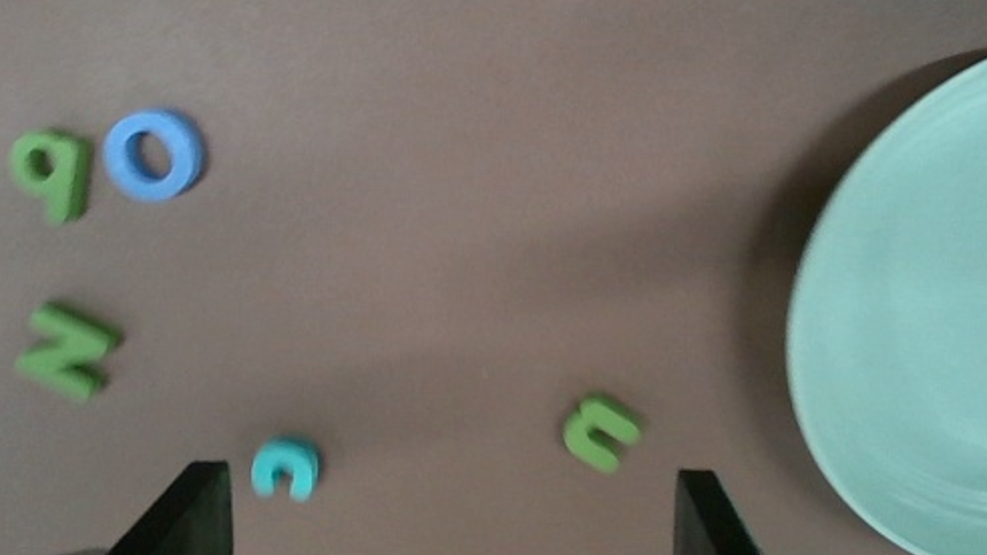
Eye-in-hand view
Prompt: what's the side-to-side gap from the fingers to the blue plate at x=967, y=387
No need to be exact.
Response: 0.19 metres to the right

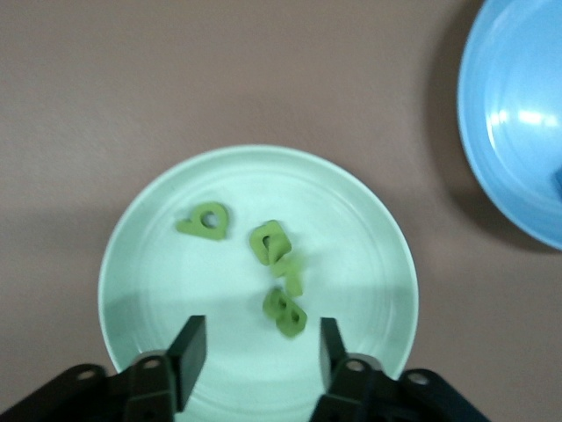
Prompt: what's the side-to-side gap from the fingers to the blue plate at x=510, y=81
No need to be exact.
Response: 0.15 metres to the right

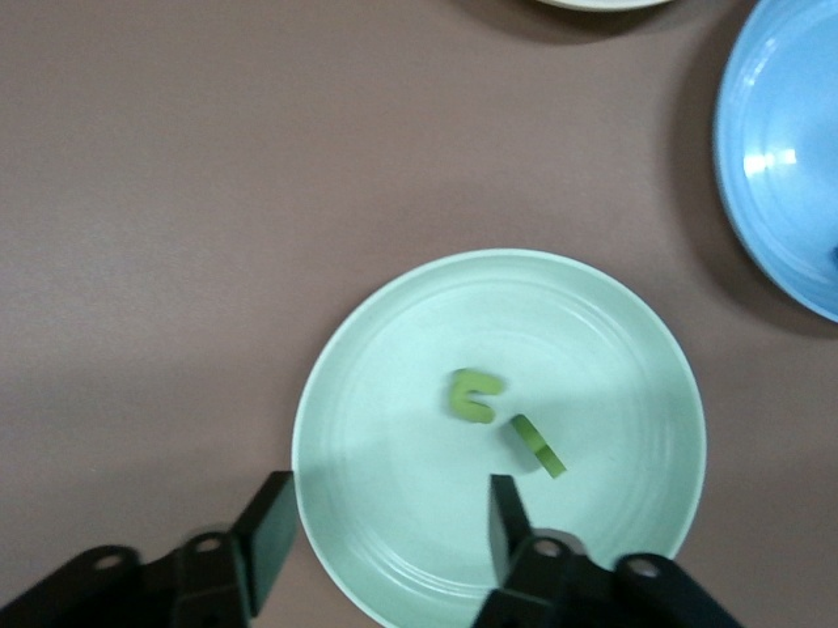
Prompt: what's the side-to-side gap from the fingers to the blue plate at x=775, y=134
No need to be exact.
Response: 0.19 metres to the right

